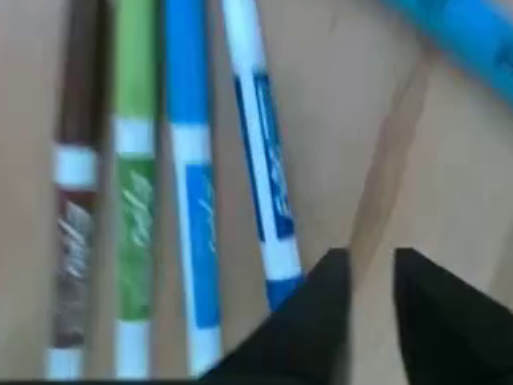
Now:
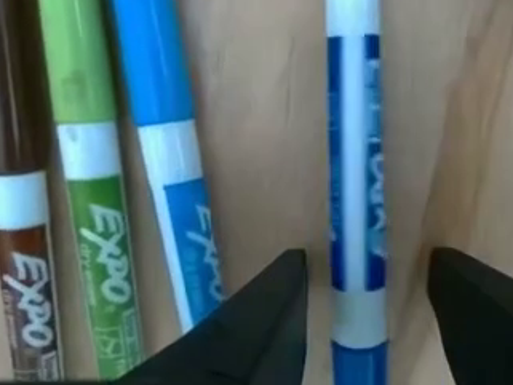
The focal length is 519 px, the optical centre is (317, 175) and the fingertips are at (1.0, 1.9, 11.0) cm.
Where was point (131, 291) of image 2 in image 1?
[150, 239]
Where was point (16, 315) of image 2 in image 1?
[64, 250]
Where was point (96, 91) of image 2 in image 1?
[146, 95]
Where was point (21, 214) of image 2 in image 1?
[79, 176]
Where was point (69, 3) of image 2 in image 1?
[136, 38]
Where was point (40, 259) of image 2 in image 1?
[86, 212]
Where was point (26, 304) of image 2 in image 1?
[73, 243]
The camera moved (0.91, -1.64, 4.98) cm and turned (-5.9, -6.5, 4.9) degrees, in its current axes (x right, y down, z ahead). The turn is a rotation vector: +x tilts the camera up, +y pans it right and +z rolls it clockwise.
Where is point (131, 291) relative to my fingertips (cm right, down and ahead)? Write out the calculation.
Same point in image 1: (150, 239)
Lens distortion: small
Corrected for the turn = (150, 239) rotated by (5.9, 6.5, -4.9) degrees = (218, 195)
Shift in y = 195 - 291 = -96 px
Pixels from centre = 195 - 175 = 20 px
Depth = (focal length * move down - pixels from centre * move ahead) / shift = (519 * (-1.64) - 20 * 4.98) / (-96) = (-851.16 - 99.6) / (-96) = -950.76 / (-96) = 9.9 cm
Right of the camera = (x - centre x) * depth / focal length = (131 - 317) * 9.9 / 519 = -3.5 cm
Down from the camera = (y - centre y) * depth / focal length = (291 - 175) * 9.9 / 519 = 2.2 cm
Offset = (right, down, depth) - fingertips = (-3.5, 2.2, 9.9) - (1.0, 1.9, 11.0) = (-4.5, 0.3, -1.1) cm
Between the fingers? maybe
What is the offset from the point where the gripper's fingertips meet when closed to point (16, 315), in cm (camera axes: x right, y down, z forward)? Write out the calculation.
Same point in image 1: (64, 250)
Lens distortion: small
Corrected for the turn = (64, 250) rotated by (5.9, 6.5, -4.9) degrees = (140, 212)
Shift in x = 140 - 16 = 124 px
Pixels from centre = 140 - 317 = -177 px
Depth = (focal length * move right - pixels from centre * move ahead) / shift = (519 * 0.91 - (-177) * 4.98) / 124 = (472.29 - (-881.46)) / 124 = 1353.75 / 124 = 10.9 cm
Right of the camera = (x - centre x) * depth / focal length = (16 - 317) * 10.9 / 519 = -6.3 cm
Down from the camera = (y - centre y) * depth / focal length = (315 - 175) * 10.9 / 519 = 2.9 cm
Offset = (right, down, depth) - fingertips = (-6.3, 2.9, 10.9) - (1.0, 1.9, 11.0) = (-7.3, 1.0, -0.1) cm
Between the fingers? no
